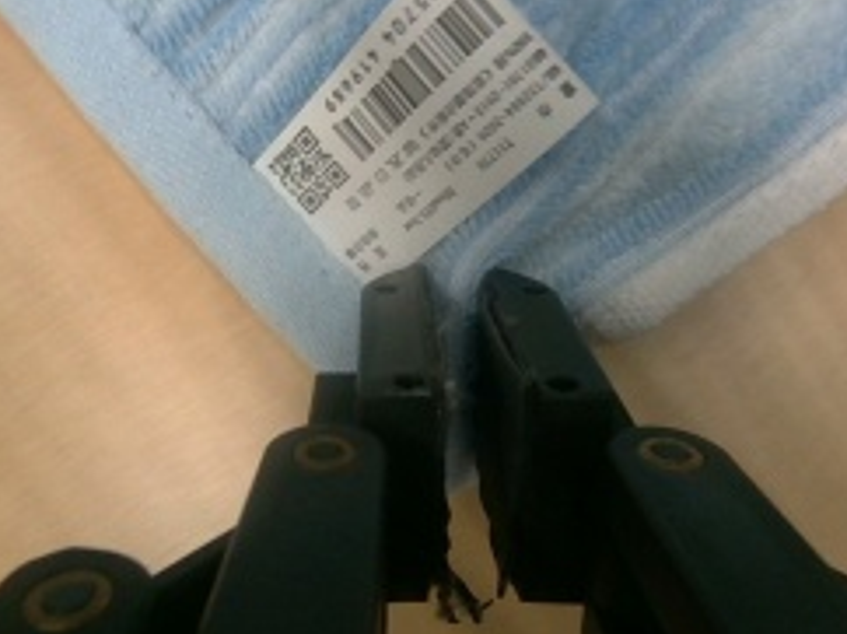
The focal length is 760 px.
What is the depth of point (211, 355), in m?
0.12
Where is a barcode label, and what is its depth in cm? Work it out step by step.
Position in the image: (425, 120)
Edge pixels: (304, 220), (527, 22)
Span in pixels = sqrt((527 - 304)**2 + (220 - 22)**2) = 298 px
True span ~ 3.8 cm
Depth = focal length * true span / span in pixels = 760 * 3.8 / 298 = 9.7 cm
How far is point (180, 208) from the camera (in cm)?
11.6
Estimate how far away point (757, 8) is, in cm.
9.3
